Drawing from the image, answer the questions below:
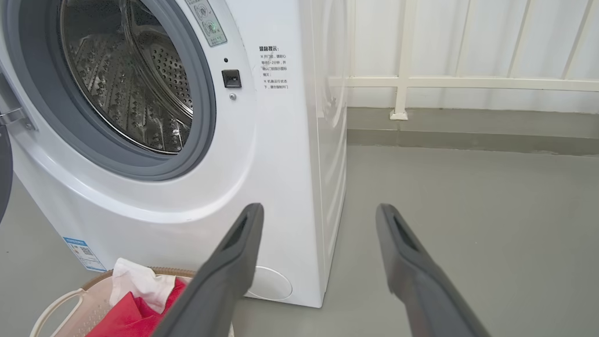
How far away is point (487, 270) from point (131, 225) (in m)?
0.79

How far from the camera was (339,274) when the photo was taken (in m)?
0.67

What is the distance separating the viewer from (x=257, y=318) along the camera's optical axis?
589mm

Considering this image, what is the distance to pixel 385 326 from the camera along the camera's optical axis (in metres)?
0.54

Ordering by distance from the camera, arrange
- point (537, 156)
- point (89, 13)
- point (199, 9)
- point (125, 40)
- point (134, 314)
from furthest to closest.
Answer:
point (537, 156)
point (125, 40)
point (89, 13)
point (134, 314)
point (199, 9)

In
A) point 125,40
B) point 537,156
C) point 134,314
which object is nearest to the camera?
point 134,314

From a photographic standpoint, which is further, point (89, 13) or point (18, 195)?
point (18, 195)

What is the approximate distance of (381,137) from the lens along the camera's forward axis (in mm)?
1194

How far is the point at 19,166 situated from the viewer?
556 millimetres

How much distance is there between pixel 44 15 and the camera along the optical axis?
1.491 feet

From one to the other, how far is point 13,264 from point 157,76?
0.68 metres

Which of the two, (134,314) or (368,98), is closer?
(134,314)

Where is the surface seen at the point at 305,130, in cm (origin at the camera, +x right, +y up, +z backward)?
(0.7, 4.9, -37.0)

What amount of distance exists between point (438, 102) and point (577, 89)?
50.6cm

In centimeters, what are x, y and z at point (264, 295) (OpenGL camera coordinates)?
(-7.5, -26.7, -58.4)

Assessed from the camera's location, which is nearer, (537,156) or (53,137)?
(53,137)

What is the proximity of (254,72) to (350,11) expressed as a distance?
0.97 meters

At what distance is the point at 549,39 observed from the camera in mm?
1016

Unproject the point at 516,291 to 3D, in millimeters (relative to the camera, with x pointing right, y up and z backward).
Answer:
(472, -268, -577)

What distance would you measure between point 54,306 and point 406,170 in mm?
1016

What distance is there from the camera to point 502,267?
0.63m

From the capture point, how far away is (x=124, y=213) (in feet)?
1.81

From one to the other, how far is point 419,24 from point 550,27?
46.1 cm
